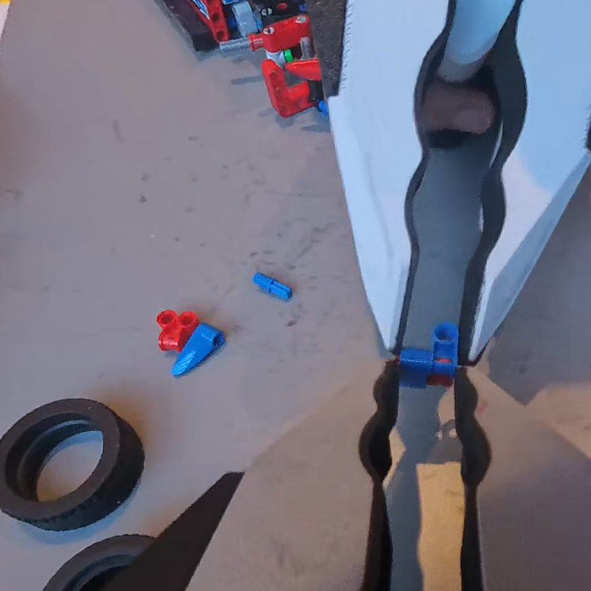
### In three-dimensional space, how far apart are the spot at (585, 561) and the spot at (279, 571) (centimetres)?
About 4.4 centimetres.

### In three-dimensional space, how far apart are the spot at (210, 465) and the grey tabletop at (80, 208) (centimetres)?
About 15.0 centimetres.

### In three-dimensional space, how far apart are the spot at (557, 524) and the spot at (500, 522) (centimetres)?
About 0.9 centimetres.

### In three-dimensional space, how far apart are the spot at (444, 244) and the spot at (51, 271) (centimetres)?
About 16.5 centimetres.

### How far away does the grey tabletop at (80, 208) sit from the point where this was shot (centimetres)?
The camera is 28.8 centimetres from the grey tabletop at (80, 208).

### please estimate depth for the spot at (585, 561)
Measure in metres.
It's about 0.063 metres away.

